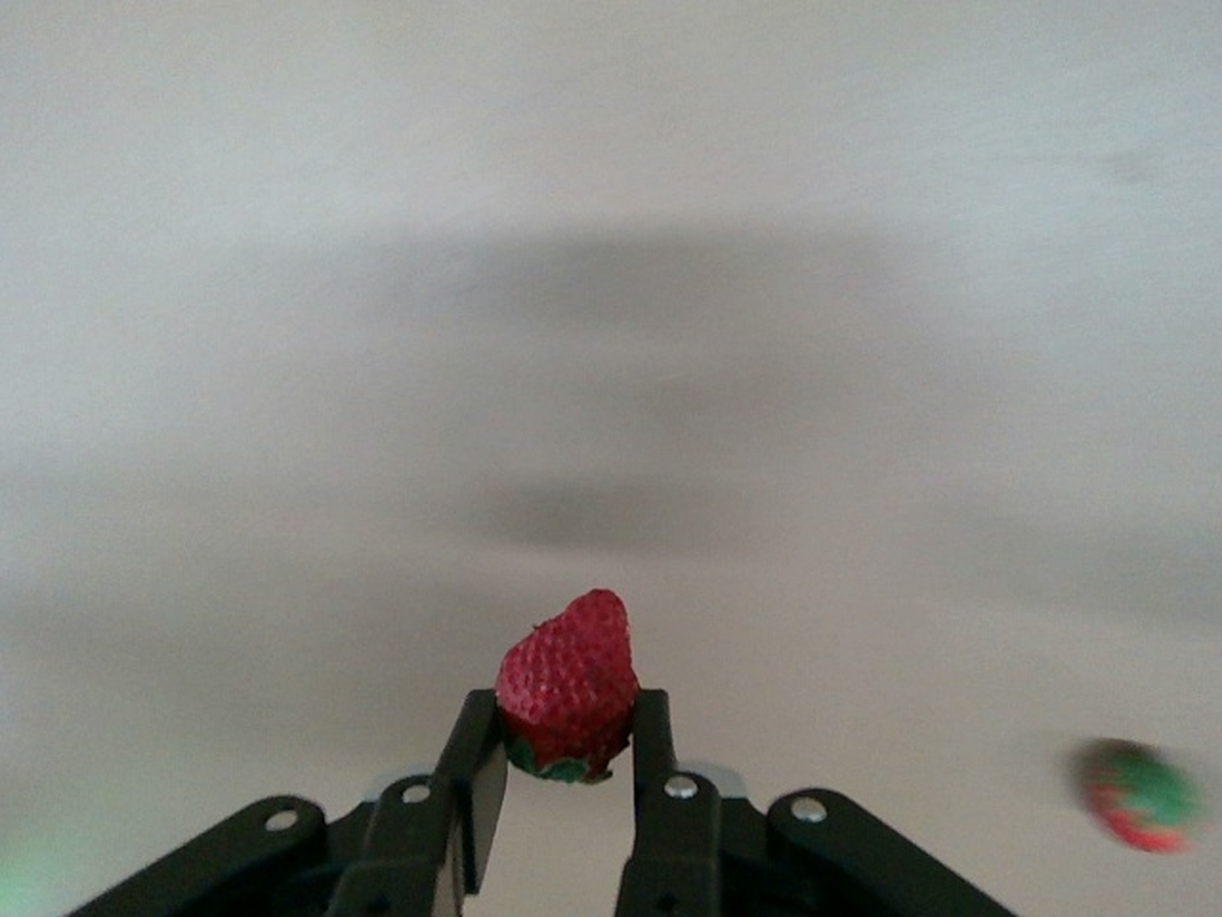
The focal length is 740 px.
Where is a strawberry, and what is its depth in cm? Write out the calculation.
Pixel: (569, 688)
Endpoints: (555, 617), (582, 781)
Apparent size = sqrt((582 - 555)^2 + (781 - 617)^2) = 166 px
Actual size: about 3.3 cm
Depth = focal length * actual size / apparent size = 740 * 3.3 / 166 = 14.7 cm
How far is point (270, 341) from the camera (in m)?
0.341
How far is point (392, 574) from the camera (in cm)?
35.9
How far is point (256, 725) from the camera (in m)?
0.419
